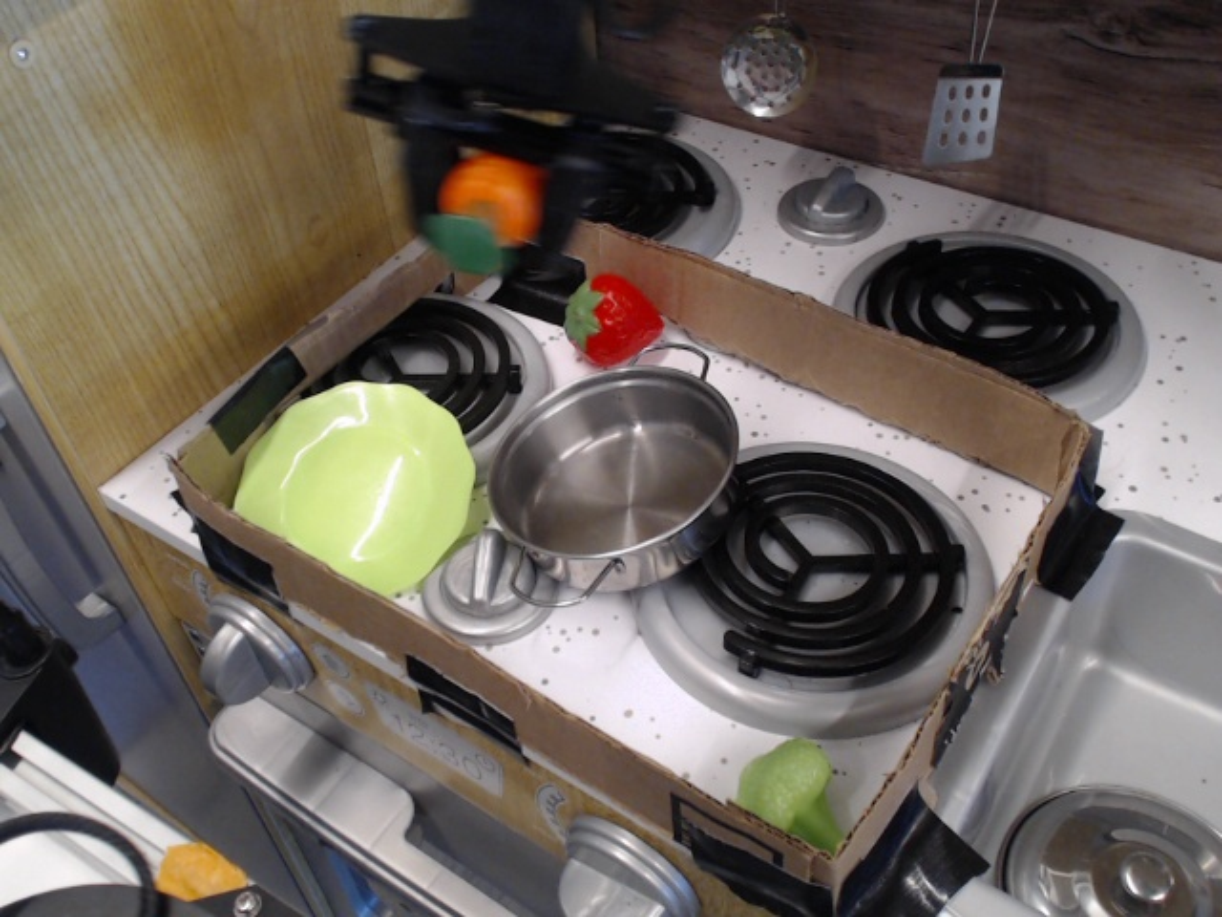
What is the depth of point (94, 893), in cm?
27.2
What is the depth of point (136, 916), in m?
0.268
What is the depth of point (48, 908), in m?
0.270
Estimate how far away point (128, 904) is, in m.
0.270
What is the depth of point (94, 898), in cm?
27.1
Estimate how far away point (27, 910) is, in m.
0.270
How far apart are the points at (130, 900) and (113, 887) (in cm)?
0.6
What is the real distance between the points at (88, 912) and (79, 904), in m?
0.003
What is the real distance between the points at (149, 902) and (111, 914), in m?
0.009
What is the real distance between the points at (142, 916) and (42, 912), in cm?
2.4
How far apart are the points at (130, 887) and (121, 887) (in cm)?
0.2
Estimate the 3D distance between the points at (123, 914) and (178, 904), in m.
0.013
